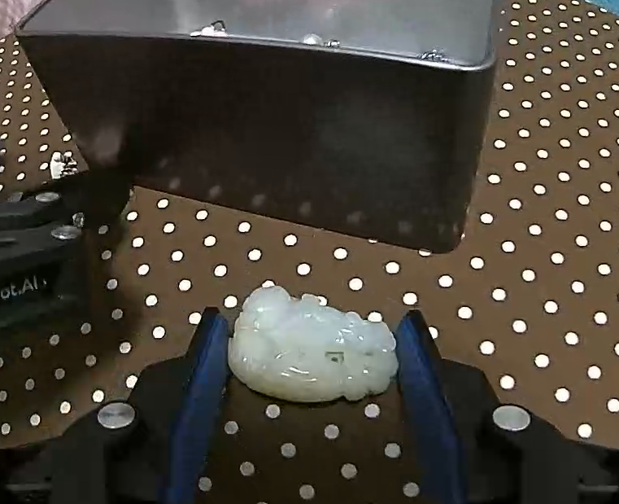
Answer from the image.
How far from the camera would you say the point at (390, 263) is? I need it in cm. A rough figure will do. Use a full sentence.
The camera is separated from the point at (390, 263) by 15 cm.
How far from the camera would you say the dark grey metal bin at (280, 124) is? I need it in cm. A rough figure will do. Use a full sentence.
The camera is separated from the dark grey metal bin at (280, 124) by 12 cm.
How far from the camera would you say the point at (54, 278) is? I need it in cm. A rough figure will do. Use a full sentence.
The camera is separated from the point at (54, 278) by 11 cm.
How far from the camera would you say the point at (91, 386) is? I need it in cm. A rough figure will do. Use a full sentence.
The camera is separated from the point at (91, 386) by 14 cm.
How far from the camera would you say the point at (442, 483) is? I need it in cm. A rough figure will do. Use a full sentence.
The camera is separated from the point at (442, 483) by 7 cm.
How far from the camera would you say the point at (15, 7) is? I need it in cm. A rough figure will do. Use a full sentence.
The camera is separated from the point at (15, 7) by 60 cm.
